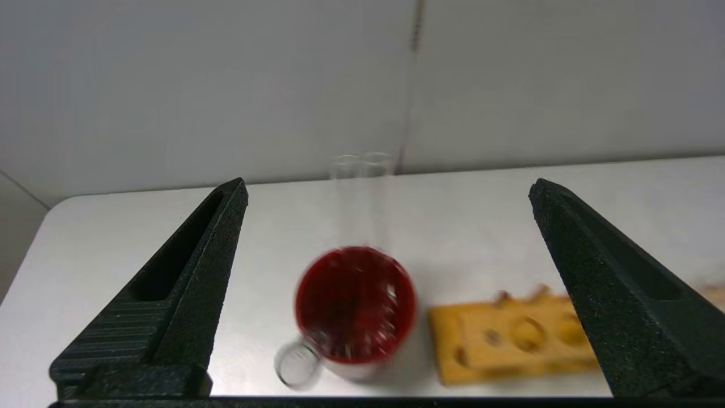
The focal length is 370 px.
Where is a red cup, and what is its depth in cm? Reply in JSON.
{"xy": [355, 293], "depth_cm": 30.7}
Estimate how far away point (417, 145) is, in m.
0.390
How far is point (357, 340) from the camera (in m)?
0.307
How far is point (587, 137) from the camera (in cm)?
40.0
